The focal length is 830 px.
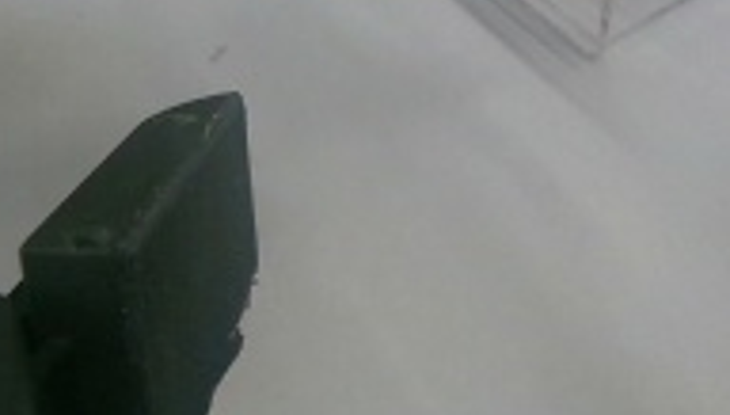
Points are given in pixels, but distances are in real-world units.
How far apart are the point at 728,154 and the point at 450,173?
3.35 inches

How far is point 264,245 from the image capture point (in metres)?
0.245

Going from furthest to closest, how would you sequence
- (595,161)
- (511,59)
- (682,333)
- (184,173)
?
(511,59) → (595,161) → (682,333) → (184,173)

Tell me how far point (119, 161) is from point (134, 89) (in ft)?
0.704

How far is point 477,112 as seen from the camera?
26.5 cm

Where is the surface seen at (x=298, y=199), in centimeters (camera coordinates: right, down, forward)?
(-1.9, -0.3, 25.3)

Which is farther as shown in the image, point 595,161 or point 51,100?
point 51,100

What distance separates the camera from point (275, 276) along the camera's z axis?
0.779 ft

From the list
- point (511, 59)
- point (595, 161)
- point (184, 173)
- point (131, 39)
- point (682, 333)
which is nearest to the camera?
point (184, 173)

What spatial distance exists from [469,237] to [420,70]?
0.239ft

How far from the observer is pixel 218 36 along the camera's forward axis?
0.306 m

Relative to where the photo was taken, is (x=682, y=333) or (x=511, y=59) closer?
(x=682, y=333)

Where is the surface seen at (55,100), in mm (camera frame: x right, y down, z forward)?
(-106, -37, 296)

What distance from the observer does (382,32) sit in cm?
29.6

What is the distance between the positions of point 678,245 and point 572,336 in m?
0.043

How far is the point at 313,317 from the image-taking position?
0.228 meters

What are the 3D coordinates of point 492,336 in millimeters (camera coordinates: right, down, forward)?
(34, 34, 216)

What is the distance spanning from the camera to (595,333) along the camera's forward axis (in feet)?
0.695

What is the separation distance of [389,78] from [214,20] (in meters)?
0.076

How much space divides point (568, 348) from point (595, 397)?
15 millimetres

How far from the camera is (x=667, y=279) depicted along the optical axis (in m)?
0.218

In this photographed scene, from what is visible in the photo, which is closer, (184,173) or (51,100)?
(184,173)

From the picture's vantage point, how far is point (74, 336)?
0.248 ft
